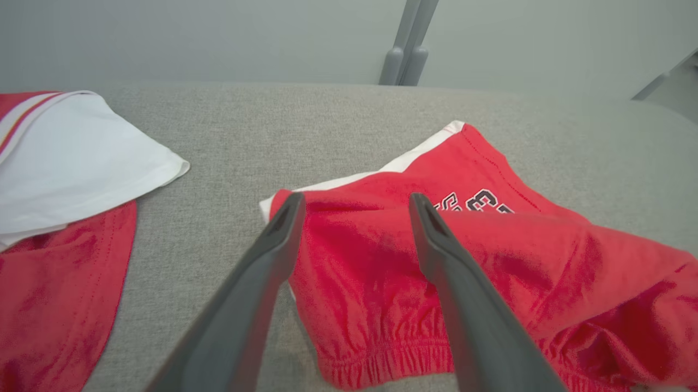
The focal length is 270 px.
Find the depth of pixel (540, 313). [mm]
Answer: ~134 millimeters
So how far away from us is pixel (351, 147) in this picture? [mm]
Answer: ~230 millimeters
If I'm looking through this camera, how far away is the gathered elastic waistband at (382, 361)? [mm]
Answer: ~139 millimeters
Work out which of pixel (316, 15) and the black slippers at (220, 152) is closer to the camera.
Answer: not visible
